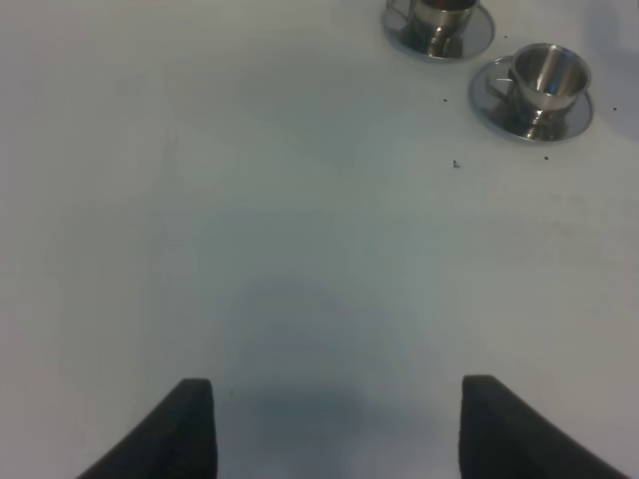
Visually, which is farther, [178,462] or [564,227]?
[564,227]

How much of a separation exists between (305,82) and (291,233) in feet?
0.522

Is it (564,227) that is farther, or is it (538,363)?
(564,227)

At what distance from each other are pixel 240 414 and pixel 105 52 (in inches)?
13.72

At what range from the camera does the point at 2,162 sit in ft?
1.521

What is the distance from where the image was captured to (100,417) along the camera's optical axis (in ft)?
1.185

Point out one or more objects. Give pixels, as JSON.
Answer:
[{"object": "tea-filled cup", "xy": [439, 15]}]

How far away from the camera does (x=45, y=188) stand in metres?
0.452

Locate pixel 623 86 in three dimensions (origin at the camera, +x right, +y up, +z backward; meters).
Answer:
(0.264, 0.139, -0.542)

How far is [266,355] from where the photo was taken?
1.268 feet

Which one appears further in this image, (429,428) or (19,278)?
(19,278)

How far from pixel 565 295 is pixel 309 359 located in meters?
0.183

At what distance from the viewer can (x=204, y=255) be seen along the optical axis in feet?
1.397

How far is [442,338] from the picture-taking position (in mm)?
398

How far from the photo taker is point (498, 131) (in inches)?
19.86

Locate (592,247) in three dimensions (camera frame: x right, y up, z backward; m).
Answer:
(0.194, -0.003, -0.444)

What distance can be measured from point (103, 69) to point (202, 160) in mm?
135

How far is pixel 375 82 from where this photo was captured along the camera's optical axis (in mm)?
532
